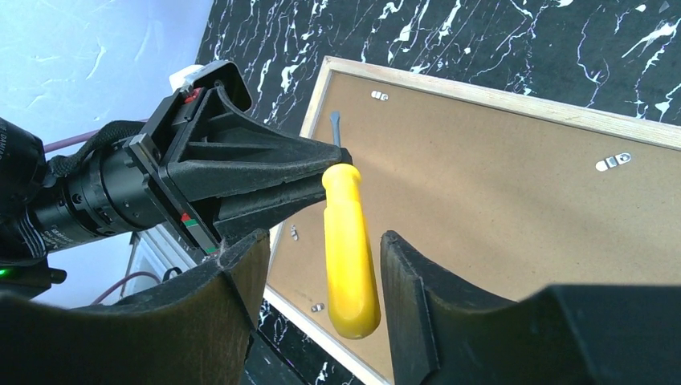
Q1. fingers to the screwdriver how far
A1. about 2.9 centimeters

